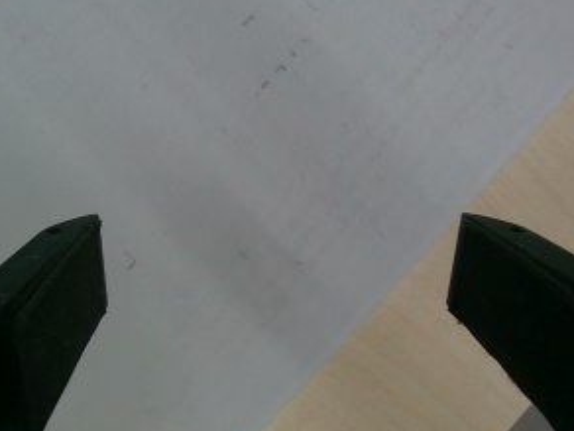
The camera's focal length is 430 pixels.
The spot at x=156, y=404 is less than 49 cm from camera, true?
Yes.

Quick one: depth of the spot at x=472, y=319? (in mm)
Around 95 mm.

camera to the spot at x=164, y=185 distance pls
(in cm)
Around 19.8 cm.

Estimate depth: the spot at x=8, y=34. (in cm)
Around 18.0 cm.

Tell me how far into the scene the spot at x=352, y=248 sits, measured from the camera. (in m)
Around 0.219 m.

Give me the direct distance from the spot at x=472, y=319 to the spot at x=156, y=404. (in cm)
Around 16.3 cm.

